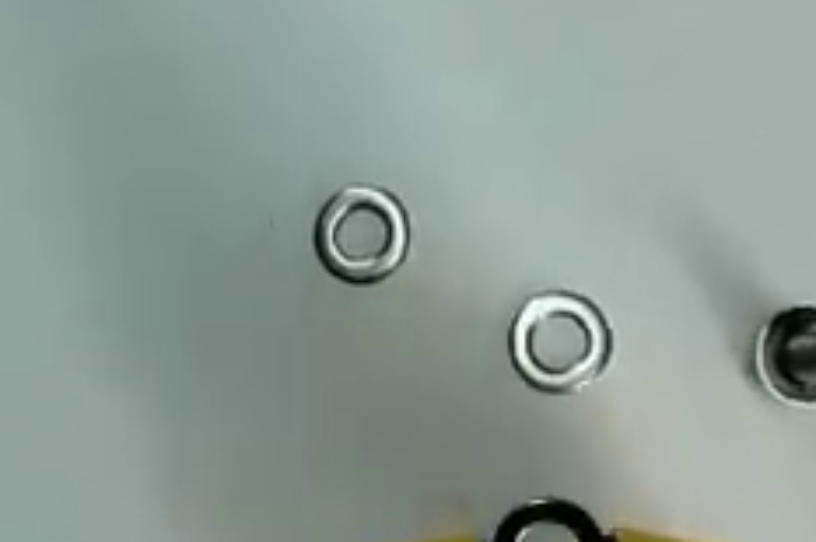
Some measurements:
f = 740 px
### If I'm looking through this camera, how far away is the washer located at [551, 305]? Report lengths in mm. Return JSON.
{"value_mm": 144}

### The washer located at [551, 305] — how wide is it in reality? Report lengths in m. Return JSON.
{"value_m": 0.020}

